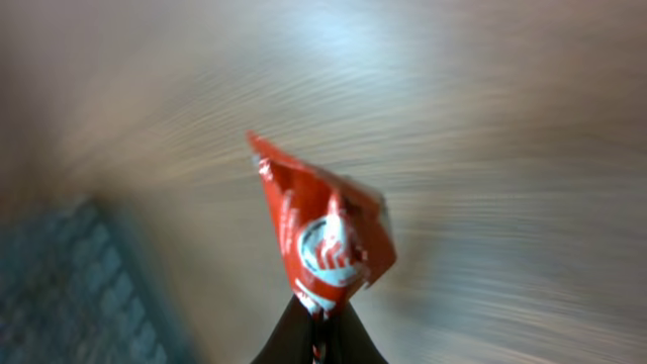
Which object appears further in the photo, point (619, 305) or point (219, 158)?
point (219, 158)

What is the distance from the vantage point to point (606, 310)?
0.327 feet

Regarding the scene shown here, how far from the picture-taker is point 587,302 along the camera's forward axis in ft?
0.335

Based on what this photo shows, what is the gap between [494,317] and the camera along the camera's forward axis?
4.99 inches

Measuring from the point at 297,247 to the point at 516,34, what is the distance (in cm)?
8.3

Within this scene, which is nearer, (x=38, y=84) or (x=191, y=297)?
(x=191, y=297)

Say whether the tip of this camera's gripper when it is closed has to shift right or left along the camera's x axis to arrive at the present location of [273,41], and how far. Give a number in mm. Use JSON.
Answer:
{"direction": "left", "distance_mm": 22}

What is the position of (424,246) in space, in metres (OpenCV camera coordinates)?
(0.044, 0.027, 0.138)

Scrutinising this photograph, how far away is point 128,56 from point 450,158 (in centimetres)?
28.0

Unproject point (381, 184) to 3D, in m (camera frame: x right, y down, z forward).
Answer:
(0.026, 0.002, 0.141)

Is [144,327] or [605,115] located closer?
[605,115]

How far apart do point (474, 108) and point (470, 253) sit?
0.180 ft

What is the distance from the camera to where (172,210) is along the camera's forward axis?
0.340 m

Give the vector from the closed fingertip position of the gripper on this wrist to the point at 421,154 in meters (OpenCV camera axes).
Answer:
(0.038, -0.045, 0.029)

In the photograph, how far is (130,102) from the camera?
1.020ft

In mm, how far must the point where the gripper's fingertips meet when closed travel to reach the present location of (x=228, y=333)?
315

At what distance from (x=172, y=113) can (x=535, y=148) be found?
0.245 m

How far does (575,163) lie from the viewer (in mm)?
91

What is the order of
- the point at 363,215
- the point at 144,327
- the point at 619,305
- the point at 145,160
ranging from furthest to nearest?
the point at 144,327 > the point at 145,160 > the point at 619,305 > the point at 363,215

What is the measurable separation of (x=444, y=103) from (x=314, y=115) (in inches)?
2.44

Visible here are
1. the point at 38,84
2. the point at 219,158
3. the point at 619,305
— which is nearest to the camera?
the point at 619,305

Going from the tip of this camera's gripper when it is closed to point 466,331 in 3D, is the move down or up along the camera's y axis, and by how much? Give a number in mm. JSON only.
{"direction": "down", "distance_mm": 29}

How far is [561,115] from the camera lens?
0.294 ft

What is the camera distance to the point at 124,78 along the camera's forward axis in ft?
0.987

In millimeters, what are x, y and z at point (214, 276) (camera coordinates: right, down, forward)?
(-105, 95, 325)

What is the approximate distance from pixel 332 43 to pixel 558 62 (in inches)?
3.09

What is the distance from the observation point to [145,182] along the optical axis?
37.1 centimetres
